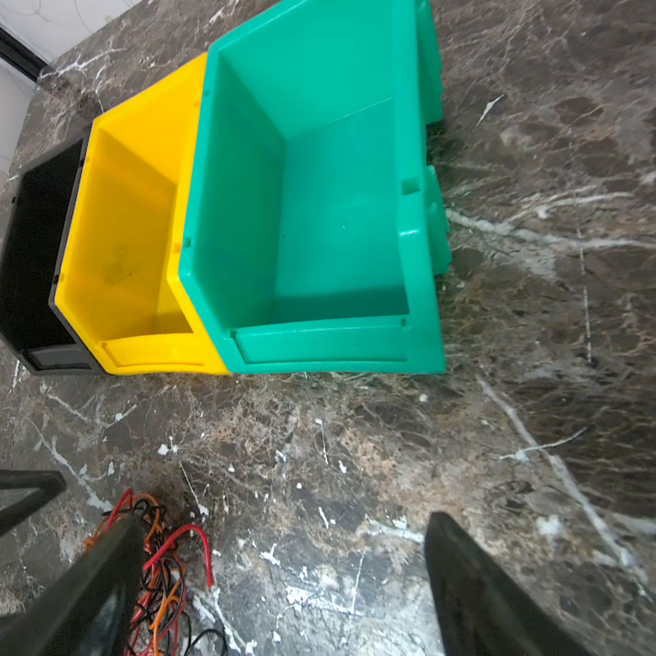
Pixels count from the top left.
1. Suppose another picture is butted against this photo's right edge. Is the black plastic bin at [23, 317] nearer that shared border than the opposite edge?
no
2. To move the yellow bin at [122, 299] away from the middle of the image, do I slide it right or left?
left
